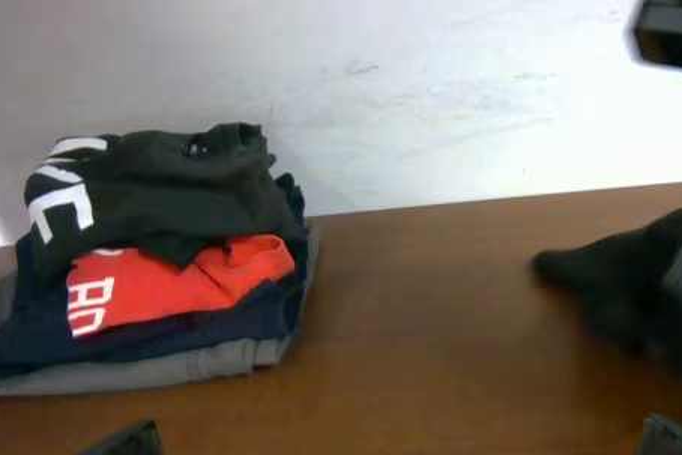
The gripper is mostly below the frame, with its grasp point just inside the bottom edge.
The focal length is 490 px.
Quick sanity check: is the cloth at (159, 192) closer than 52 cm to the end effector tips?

Yes.

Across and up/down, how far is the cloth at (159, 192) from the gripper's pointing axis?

Left by 19.0 cm and down by 3.9 cm.

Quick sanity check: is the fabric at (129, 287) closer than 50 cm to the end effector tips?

Yes.

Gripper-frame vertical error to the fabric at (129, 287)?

Down by 9.6 cm.

